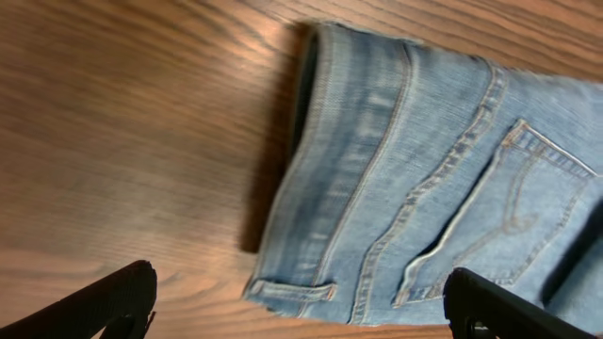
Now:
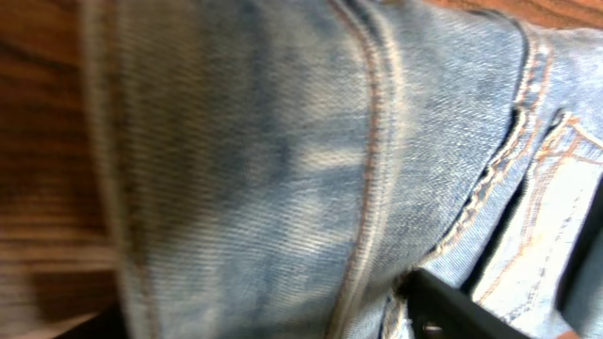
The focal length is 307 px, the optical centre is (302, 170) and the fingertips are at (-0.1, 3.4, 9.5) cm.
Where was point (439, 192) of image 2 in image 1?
[433, 141]
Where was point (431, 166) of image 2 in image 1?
[430, 125]
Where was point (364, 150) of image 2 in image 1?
[393, 102]
